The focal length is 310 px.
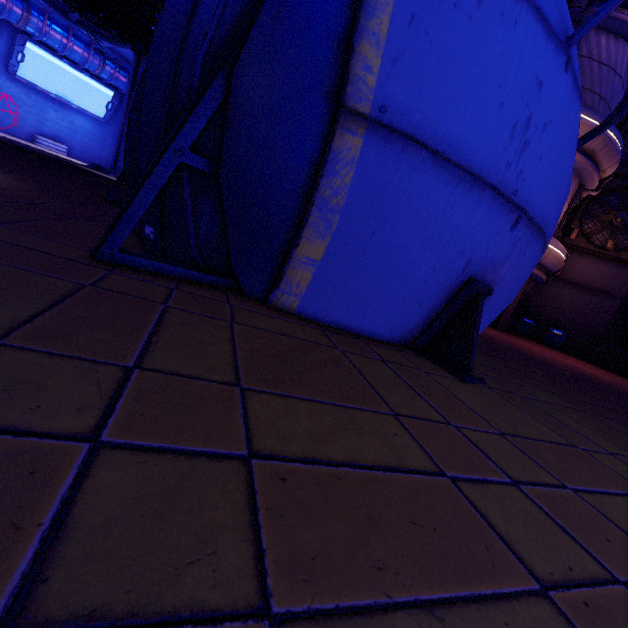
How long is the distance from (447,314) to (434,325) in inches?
7.1

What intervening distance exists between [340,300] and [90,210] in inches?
163

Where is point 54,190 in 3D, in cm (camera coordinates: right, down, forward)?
(-428, -203, 518)

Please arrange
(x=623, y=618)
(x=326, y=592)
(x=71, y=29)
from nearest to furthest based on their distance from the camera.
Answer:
1. (x=326, y=592)
2. (x=623, y=618)
3. (x=71, y=29)

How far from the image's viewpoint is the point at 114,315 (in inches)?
65.2

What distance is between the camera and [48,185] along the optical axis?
5477mm

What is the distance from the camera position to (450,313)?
11.0ft

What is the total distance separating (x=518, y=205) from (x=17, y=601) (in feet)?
12.5

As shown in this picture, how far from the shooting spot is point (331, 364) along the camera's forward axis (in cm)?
215

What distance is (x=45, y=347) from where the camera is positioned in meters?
1.19

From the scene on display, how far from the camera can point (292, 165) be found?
8.27 ft

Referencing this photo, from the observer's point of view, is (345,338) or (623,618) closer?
(623,618)

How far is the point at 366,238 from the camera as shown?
269cm

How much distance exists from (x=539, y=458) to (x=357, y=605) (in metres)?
1.77

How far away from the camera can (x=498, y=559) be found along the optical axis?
3.30 feet

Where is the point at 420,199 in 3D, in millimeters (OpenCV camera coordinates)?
(895, -961, 2641)

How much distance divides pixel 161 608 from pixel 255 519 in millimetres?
277

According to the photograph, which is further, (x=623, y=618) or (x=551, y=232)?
(x=551, y=232)

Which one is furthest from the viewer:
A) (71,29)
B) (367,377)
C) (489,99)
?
(71,29)

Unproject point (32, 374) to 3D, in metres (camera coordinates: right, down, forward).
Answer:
(-0.92, 0.20, 1.03)

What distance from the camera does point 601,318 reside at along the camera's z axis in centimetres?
1881

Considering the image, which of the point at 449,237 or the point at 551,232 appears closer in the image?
the point at 449,237

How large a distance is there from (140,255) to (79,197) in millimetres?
4197
